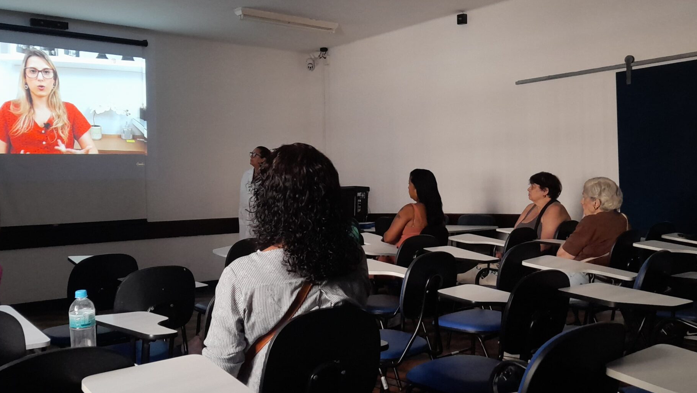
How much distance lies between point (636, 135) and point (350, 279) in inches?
174

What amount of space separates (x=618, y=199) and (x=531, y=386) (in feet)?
10.2

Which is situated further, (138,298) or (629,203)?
(629,203)

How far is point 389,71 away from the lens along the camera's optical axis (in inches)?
294

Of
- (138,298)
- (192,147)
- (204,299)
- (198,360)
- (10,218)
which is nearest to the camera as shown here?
(198,360)

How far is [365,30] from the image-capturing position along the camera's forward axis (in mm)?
7242

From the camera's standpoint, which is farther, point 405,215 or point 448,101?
point 448,101

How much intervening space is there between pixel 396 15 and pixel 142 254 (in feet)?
13.1

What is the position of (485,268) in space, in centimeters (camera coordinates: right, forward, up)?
(107, 466, -56)

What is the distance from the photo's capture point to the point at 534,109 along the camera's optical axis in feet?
19.8

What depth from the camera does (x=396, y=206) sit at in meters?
7.51

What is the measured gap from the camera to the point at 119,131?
6.78 m

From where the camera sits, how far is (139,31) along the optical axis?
22.6ft

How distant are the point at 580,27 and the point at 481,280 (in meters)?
2.61

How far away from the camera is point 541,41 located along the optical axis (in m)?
5.93

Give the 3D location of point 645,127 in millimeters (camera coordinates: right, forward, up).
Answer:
(2634, 5265, 610)

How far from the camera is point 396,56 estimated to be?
7.36 metres

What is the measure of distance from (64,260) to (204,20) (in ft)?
9.83

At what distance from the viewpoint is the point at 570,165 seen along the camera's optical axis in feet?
18.9

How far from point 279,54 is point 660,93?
484 centimetres

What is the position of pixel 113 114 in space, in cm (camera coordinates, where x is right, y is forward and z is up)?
(-265, 672, 92)

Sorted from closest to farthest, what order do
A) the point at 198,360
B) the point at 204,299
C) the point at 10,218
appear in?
the point at 198,360, the point at 204,299, the point at 10,218
